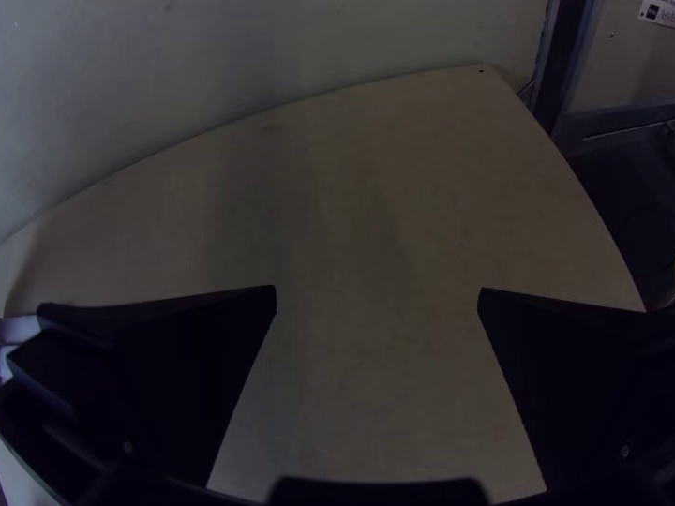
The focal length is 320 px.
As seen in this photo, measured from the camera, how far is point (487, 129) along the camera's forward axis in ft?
1.006

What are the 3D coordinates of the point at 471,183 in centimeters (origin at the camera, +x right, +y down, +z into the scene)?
(12.7, -6.6, 28.4)

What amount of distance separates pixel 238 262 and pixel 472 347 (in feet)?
0.719

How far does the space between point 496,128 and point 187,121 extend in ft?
1.331

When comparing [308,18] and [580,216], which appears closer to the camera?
[580,216]

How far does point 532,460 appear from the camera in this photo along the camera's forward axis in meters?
0.176

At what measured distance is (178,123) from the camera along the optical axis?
39.5cm

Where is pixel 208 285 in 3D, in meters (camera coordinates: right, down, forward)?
(-0.126, 0.034, 0.298)

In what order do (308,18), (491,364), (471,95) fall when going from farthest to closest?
(471,95) → (308,18) → (491,364)

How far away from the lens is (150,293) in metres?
0.308

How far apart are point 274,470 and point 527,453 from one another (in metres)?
0.196

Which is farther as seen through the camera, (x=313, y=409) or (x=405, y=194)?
(x=405, y=194)

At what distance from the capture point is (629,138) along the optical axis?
111.6cm

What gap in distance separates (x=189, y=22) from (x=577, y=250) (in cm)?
47.5

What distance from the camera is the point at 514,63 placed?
371 mm

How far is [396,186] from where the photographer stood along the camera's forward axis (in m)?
0.300

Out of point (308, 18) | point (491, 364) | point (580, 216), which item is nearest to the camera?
point (491, 364)

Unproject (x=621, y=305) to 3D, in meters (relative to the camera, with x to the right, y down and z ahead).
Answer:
(0.244, 0.057, 0.199)

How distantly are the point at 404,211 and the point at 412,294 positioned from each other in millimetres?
79

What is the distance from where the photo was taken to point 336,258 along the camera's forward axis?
0.282m

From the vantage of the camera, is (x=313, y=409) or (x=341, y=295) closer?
(x=313, y=409)

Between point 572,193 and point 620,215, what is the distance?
4.292ft

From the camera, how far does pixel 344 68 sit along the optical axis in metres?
0.366
